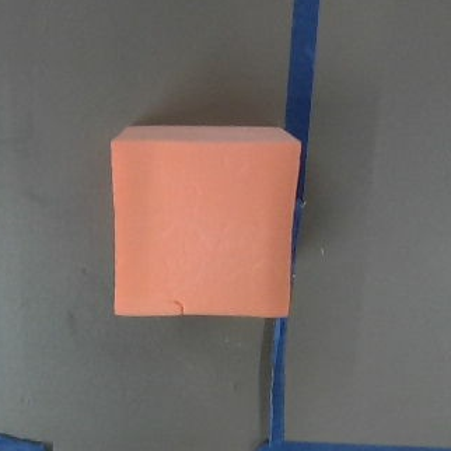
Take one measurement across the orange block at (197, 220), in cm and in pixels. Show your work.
Real size ≈ 5.8 cm
Endpoints: (115, 219), (291, 222)
Size in pixels = √((291 − 115)² + (222 − 219)²) = 176 px
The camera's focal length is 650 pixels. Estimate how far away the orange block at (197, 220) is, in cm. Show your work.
Depth = focal length × real size ÷ size in pixels = 650 × 5.8 ÷ 176 = 21.4 cm
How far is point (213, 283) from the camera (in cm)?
22.1
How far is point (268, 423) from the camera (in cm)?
30.2
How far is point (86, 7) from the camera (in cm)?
25.4
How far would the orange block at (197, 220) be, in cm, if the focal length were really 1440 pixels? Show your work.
Depth = focal length × real size ÷ size in pixels = 1440 × 5.8 ÷ 176 = 47.5 cm
